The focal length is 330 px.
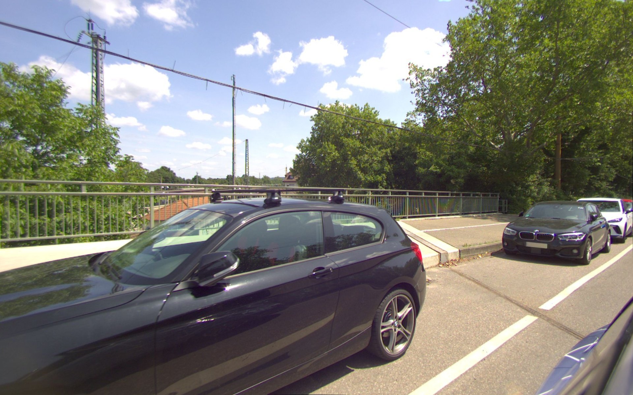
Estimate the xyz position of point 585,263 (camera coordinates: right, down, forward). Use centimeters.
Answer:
(614, 151, 736)

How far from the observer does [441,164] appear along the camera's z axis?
19.4 metres

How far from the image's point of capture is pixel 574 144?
1261 inches

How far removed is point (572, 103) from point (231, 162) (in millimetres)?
45842

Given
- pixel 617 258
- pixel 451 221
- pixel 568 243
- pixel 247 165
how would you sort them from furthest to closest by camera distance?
1. pixel 247 165
2. pixel 451 221
3. pixel 617 258
4. pixel 568 243

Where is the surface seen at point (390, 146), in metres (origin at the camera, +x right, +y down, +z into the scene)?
(6.31, -3.68, 26.43)

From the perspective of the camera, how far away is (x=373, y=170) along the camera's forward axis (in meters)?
22.4

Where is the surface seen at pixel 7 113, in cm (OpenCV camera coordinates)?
(-871, -220, 935)

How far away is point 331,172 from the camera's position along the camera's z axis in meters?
49.1

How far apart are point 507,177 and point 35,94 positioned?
26.1 meters

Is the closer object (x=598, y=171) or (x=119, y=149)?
(x=119, y=149)

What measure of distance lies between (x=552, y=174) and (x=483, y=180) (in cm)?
1348

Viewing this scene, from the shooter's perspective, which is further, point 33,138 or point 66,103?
point 33,138

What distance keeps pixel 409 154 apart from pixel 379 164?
3023 mm

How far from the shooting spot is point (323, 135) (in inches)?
2069

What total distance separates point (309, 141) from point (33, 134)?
1701 inches

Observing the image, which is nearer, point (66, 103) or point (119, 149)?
point (66, 103)

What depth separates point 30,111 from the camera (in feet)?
29.4

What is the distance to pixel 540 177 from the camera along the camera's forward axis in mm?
27273

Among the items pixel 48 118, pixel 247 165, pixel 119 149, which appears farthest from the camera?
pixel 247 165

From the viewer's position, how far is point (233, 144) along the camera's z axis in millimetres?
55690

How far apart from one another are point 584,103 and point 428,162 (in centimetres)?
889

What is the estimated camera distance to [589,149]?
35.2 meters
